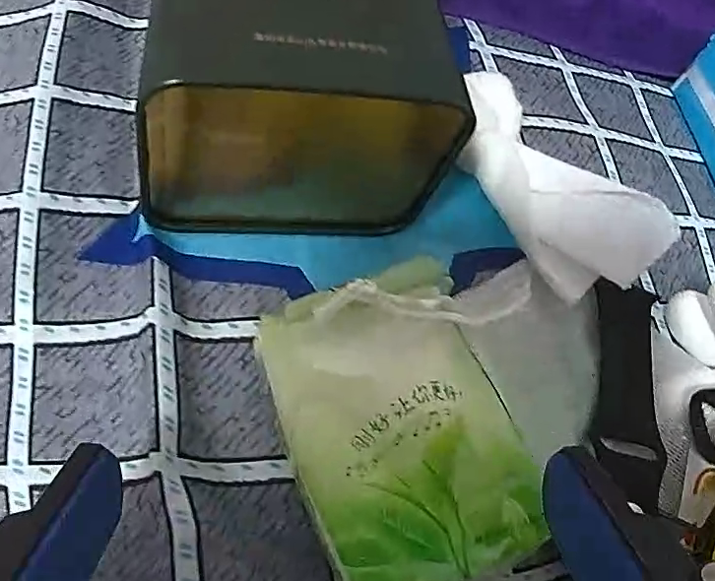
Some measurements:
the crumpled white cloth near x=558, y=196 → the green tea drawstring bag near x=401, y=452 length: 95 millimetres
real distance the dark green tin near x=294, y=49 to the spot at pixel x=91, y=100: 87 millimetres
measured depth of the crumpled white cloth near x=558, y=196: 177 millimetres
